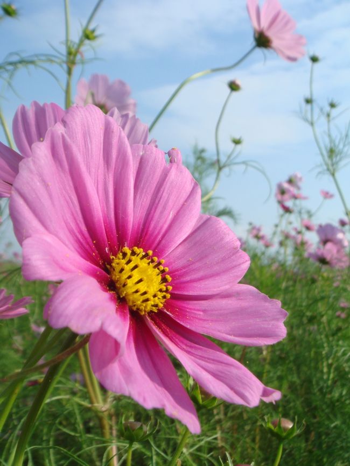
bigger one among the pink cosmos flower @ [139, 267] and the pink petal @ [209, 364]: The pink cosmos flower.
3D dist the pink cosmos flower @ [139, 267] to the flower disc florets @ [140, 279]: 4 millimetres.
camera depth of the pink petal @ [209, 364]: 163 millimetres.
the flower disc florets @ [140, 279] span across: 16 millimetres.
